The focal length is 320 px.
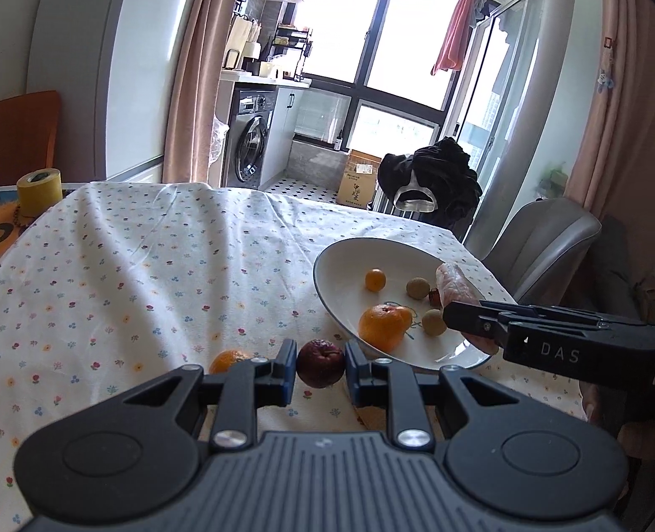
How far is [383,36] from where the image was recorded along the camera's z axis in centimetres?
214.4

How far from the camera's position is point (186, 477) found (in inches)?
1.70

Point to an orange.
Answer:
(229, 360)

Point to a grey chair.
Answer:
(541,249)

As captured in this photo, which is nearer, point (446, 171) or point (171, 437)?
point (171, 437)

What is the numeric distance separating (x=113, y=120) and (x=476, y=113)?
2116 mm

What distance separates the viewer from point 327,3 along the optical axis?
209.3cm

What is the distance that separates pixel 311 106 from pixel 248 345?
283.8 centimetres

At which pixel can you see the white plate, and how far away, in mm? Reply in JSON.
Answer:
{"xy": [334, 270], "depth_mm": 330}

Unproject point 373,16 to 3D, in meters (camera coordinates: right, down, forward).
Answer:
(0.414, -2.175, 2.063)

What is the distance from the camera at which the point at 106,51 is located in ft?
1.818

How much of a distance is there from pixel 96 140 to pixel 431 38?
2605 millimetres

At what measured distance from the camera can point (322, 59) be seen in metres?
2.401

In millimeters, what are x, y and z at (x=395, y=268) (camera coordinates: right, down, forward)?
(84, 2, 381)

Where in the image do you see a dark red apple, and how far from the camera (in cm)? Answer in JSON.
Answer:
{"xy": [320, 362], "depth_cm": 12.8}

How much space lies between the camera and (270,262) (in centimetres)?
35.7

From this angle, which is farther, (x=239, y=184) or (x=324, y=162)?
(x=324, y=162)

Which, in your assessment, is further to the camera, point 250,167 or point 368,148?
point 368,148

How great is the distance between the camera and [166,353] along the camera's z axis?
0.205 meters

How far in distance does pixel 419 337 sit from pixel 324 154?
2.697 m

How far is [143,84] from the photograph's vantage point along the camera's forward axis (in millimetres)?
763
